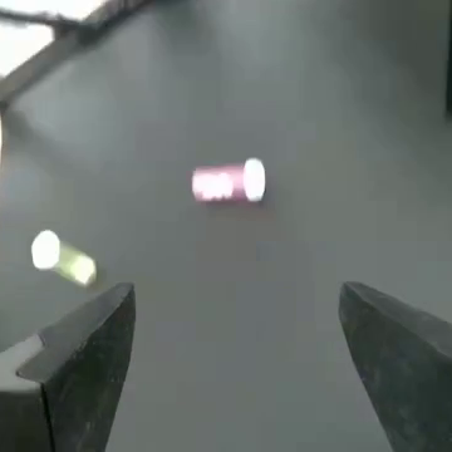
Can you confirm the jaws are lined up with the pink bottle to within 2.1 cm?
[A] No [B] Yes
[A]
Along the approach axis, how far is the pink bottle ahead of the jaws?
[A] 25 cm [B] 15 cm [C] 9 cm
[A]
